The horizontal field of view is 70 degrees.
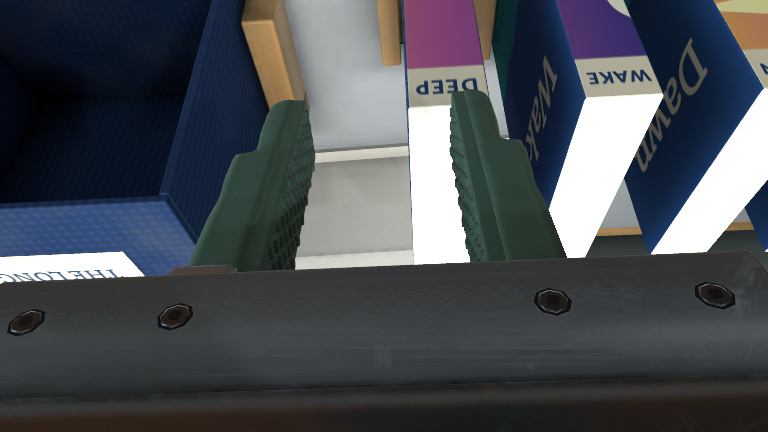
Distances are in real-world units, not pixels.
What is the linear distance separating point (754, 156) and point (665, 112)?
0.05 metres

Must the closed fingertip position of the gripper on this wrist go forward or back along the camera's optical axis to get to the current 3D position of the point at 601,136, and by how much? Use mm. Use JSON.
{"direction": "forward", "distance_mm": 35}

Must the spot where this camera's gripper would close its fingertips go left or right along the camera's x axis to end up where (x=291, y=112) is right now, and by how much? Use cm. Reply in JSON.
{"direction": "left", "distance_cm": 2.4}

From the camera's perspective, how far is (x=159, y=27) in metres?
0.37

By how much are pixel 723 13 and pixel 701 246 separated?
11.2 cm

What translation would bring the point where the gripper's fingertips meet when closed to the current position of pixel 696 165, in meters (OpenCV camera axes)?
(0.128, 0.006, 0.061)

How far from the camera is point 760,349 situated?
6.4cm

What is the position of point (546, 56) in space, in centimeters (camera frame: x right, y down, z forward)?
(6.8, -6.7, 22.8)

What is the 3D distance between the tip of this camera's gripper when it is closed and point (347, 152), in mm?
318

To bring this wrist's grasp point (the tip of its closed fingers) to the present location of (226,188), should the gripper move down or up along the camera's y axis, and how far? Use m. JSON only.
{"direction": "down", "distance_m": 0.021}

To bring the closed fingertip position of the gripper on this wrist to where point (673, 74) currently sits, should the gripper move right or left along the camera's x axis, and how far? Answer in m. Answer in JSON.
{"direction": "right", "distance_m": 0.127}

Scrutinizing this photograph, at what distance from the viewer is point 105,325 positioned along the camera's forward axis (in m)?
0.07

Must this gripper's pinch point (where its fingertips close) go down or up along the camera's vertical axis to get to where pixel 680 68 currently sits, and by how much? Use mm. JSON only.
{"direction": "up", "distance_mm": 36}

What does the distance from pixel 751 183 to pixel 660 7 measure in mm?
88

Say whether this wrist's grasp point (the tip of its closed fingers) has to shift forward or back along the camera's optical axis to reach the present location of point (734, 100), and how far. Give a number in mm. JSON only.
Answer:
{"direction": "forward", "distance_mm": 33}

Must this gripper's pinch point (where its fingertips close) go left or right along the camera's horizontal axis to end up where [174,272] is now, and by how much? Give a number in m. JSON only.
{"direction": "left", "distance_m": 0.035}

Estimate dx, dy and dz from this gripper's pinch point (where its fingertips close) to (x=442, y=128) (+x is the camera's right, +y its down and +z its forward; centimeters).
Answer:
(2.2, -0.4, 3.1)

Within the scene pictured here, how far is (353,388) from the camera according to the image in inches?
2.53

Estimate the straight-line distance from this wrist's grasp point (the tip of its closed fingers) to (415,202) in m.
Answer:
0.07

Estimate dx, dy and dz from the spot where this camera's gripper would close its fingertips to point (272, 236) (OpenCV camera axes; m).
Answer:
(-0.022, 0.031, -0.051)
